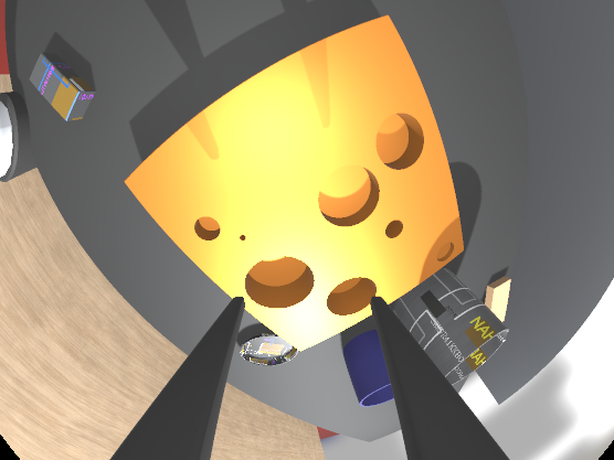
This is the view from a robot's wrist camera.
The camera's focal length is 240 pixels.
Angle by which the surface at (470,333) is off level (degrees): 90 degrees
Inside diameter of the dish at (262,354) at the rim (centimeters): 6.6cm
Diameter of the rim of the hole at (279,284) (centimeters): 5.3cm
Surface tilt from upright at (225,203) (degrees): 90 degrees
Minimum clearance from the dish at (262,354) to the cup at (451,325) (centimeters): 12.4cm
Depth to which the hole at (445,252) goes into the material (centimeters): 0.5cm
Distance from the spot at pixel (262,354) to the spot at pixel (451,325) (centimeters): 21.7cm
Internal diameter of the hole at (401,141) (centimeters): 3.9cm
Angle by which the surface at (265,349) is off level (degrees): 0 degrees
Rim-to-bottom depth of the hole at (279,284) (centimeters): 2.8cm
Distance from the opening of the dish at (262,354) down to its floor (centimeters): 0.8cm
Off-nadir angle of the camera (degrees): 30 degrees
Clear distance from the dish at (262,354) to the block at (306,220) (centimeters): 1.0cm
